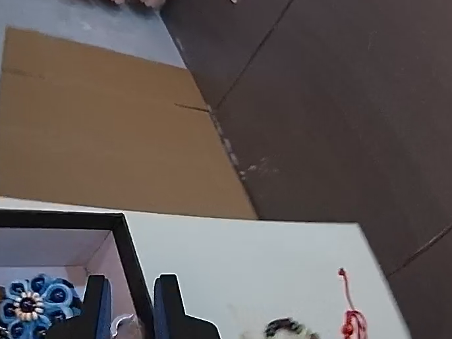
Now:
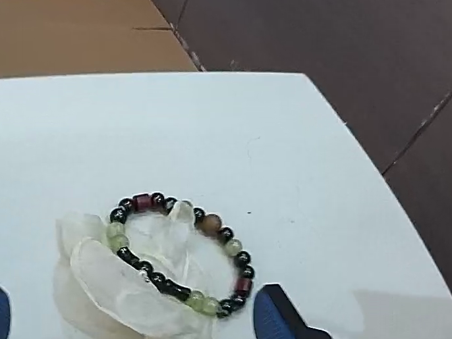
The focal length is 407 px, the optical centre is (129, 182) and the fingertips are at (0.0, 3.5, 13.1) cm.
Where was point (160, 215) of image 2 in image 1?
[292, 333]
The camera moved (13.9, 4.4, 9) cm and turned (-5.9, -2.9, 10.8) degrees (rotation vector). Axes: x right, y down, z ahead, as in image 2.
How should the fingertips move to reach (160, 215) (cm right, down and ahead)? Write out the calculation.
In image 1: (292, 333)
Lens distortion: too large to triangulate
Depth ~ 19.0 cm
Right of the camera = (x - centre x) * depth / focal length = (160 - 129) * 19.0 / 407 = 1.4 cm
Down from the camera = (y - centre y) * depth / focal length = (215 - 182) * 19.0 / 407 = 1.5 cm
From the fingertips = (right, down, depth) - fingertips = (1.4, 1.5, 19.0) - (0.0, 3.5, 13.1) = (1.4, -2.0, 5.9) cm
Is that point where the fingertips would close? no
